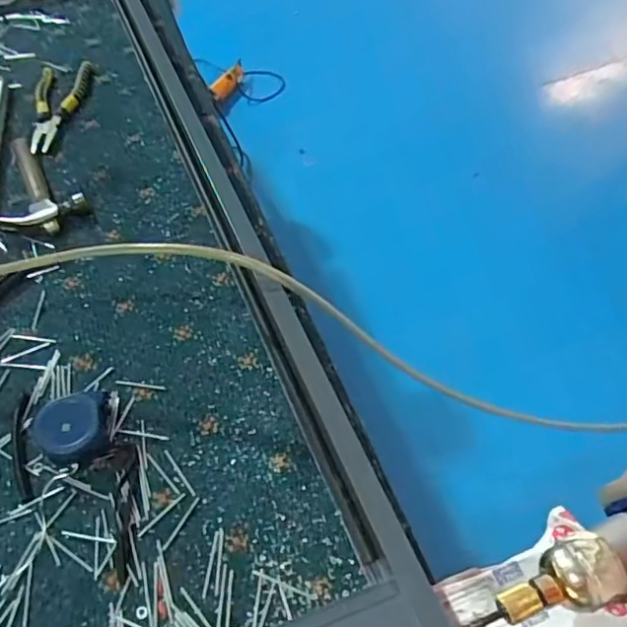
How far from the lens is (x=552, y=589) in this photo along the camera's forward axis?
14.01 inches

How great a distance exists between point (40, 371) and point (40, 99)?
440 mm

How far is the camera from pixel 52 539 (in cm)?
46.0

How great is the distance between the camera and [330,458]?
421 mm

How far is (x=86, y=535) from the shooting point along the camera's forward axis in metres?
0.464

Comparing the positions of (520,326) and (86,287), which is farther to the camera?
(520,326)

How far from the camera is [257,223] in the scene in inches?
26.47

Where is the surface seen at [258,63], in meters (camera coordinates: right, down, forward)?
(-0.208, -0.914, 2.205)

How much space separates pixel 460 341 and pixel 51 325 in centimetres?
153.4

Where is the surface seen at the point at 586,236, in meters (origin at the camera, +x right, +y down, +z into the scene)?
(0.825, -0.229, 1.866)

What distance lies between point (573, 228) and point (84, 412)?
1726mm

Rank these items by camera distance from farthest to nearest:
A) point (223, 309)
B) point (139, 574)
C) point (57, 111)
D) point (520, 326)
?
point (520, 326), point (57, 111), point (223, 309), point (139, 574)

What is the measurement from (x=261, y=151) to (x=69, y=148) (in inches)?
48.05

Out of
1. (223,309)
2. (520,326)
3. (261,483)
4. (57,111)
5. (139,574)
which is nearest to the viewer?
(139,574)

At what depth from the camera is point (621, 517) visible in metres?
0.375

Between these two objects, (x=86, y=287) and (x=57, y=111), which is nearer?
(x=86, y=287)

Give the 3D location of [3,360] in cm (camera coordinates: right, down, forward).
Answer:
(-31.9, 4.8, 56.9)

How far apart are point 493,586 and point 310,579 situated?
0.137 m

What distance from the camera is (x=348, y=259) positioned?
6.037 feet

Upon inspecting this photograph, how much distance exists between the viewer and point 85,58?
869 millimetres

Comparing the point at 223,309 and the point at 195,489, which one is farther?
the point at 223,309

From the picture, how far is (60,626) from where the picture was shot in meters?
0.422

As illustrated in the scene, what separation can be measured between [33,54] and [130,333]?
55.0cm
